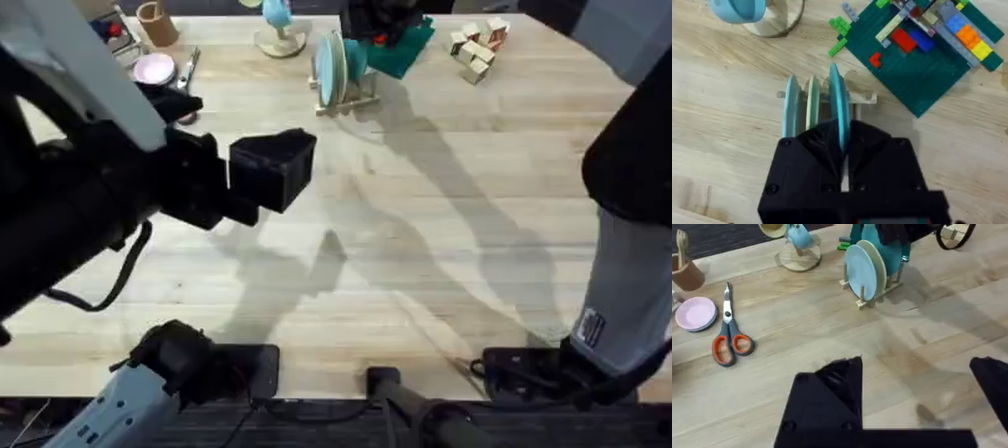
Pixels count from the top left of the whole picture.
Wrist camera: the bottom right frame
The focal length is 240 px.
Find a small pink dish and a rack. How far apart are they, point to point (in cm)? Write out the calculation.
Small pink dish: pixel (695, 313), depth ≈ 51.2 cm
Rack: pixel (862, 302), depth ≈ 52.2 cm
Offset across the image ≈ 35.5 cm
Depth offset = 52.2 - 51.2 = 1.0 cm
Total distance = √(offset across the image² + depth offset²) = √(35.5² + 1.0²) = 35.5 cm
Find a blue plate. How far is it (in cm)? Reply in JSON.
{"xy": [863, 269], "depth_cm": 46.8}
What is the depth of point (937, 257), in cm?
61.0
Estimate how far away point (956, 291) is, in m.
0.567
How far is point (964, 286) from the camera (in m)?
0.574
